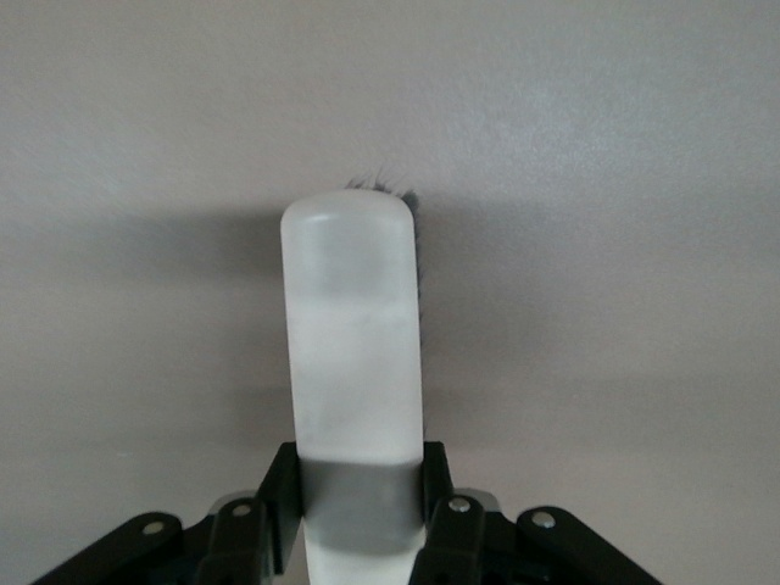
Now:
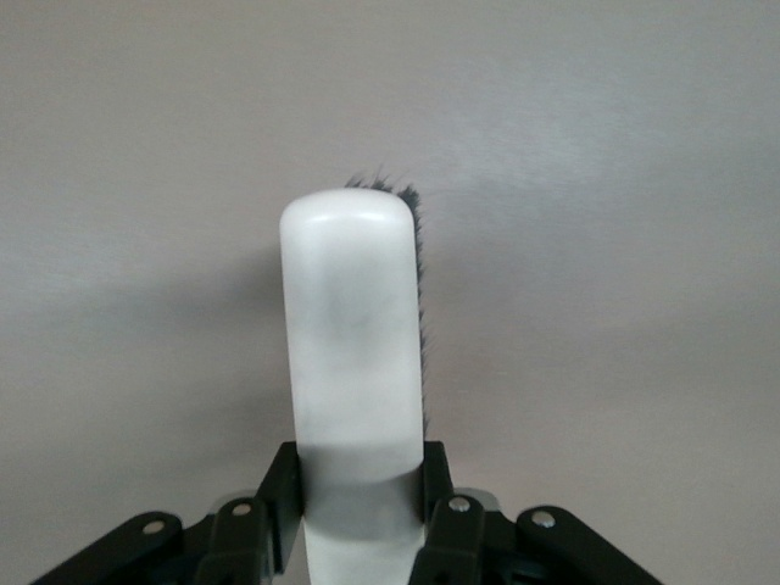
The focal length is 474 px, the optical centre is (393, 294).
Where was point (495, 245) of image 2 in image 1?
[436, 192]
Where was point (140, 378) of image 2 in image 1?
[12, 277]
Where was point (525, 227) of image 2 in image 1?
[476, 176]
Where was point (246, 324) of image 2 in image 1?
[138, 236]
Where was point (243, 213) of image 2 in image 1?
[146, 102]
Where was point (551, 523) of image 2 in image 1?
on the gripper
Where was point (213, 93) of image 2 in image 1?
out of view
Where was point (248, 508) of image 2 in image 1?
on the gripper
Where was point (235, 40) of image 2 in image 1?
out of view
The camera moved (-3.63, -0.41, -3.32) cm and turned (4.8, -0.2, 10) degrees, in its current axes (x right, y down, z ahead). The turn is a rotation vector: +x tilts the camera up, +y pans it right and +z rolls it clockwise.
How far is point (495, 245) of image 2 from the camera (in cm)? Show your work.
Same point in image 1: (436, 192)
Lens distortion: small
Without the rotation = (436, 192) rotated by (-4.8, 0.2, -10) degrees = (422, 227)
Disparity in x = 422 − 495 = -73 px
Pixels from centre = 422 − 393 = 29 px
Depth = (focal length × move right − pixels from centre × move ahead) / disparity = (474 × (-3.63) − 29 × (-3.32)) / (-73) = (-1720.62 − (-96.28)) / (-73) = -1624.34 / (-73) = 22.3 cm
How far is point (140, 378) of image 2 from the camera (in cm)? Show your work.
Same point in image 1: (12, 277)
Lens distortion: small
Without the rotation = (12, 277) rotated by (-4.8, 0.2, -10) degrees = (19, 383)
Disparity in x = 19 − 140 = -121 px
Pixels from centre = 19 − 393 = -374 px
Depth = (focal length × move right − pixels from centre × move ahead) / disparity = (474 × (-3.63) − (-374) × (-3.32)) / (-121) = (-1720.62 − 1241.68) / (-121) = -2962.3 / (-121) = 24.5 cm
